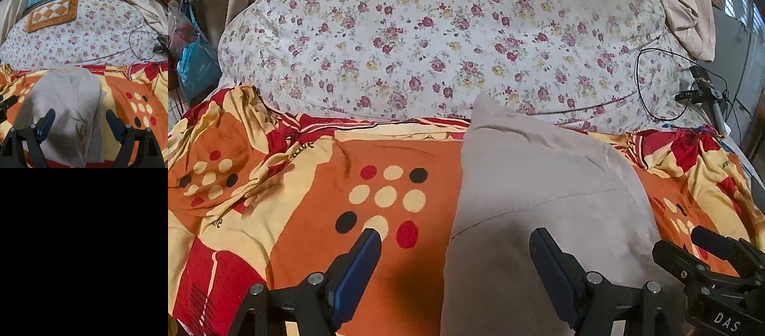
| the spot at (104, 114) vs the spot at (133, 57) nearer camera | the spot at (104, 114) |
| lens-to-spot at (39, 128) distance | 6 cm |
| depth difference (the spot at (90, 65) farther than the spot at (100, 119)) | 29 cm |
| more remote of the spot at (112, 87) and the spot at (133, 105) | the spot at (112, 87) |
| the spot at (133, 105)–the spot at (104, 114) distance | 10 cm |
| distance between the spot at (39, 128) and the spot at (90, 65) | 42 cm |
